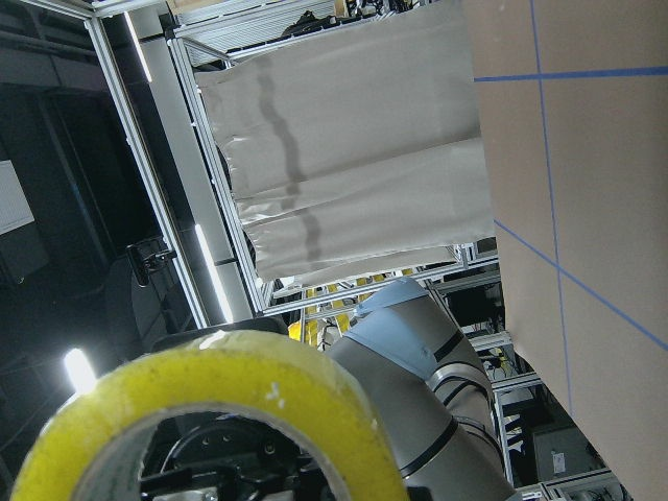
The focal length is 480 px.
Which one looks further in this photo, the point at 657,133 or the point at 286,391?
the point at 657,133

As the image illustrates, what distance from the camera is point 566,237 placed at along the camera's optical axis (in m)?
0.972

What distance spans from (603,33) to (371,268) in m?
1.571

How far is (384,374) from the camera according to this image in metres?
0.401

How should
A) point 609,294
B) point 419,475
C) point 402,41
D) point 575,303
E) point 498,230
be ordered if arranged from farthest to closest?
1. point 402,41
2. point 498,230
3. point 575,303
4. point 609,294
5. point 419,475

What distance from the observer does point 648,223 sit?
27.22 inches

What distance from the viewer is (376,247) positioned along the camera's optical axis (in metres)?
2.074

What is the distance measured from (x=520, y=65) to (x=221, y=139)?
1.261 m

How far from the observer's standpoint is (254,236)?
206.7cm

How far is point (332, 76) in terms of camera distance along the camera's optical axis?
187.1 centimetres

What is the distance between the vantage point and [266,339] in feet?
0.436

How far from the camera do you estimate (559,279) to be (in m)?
1.049

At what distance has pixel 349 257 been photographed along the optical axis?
2089 millimetres

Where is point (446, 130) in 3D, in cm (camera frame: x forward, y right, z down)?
(190.8, 44.3, -46.7)

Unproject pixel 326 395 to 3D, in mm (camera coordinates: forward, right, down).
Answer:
(119, -2, 36)

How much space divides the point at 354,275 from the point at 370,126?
67.2 centimetres

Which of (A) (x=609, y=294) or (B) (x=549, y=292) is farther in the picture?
(B) (x=549, y=292)

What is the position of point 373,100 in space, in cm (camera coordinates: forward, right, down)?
(188.8, 15.2, -58.1)

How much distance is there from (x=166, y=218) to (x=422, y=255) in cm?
118.4

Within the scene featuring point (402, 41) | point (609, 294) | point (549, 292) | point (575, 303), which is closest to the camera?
point (609, 294)

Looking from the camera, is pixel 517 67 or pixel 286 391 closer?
pixel 286 391

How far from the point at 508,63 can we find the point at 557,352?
681 mm

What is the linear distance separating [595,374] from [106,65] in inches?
53.59
